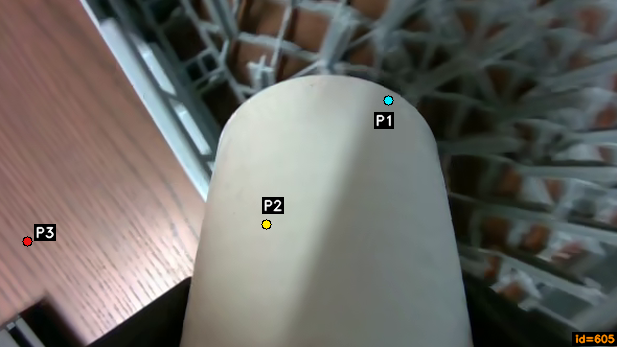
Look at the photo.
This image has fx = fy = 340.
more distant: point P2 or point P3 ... point P3
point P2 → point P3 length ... 28.5 centimetres
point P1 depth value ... 8.9 centimetres
